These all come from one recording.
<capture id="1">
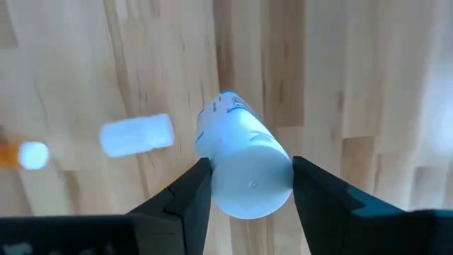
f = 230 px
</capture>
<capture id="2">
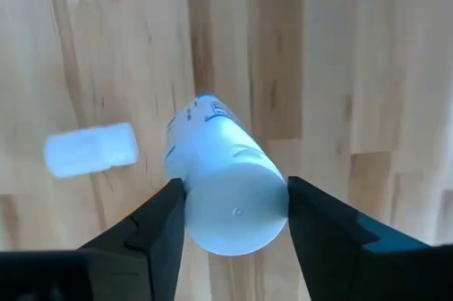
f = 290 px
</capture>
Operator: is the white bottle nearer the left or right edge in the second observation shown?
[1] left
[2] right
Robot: [1]
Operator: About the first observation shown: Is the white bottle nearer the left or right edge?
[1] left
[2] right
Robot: [1]
